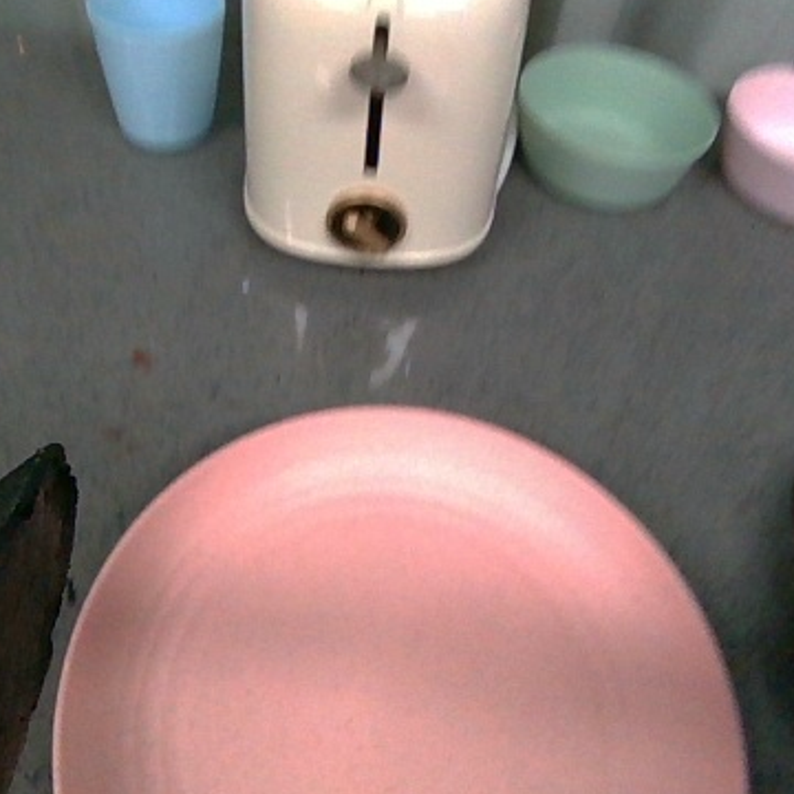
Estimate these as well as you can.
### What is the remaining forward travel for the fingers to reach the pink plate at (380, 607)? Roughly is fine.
About 6 inches.

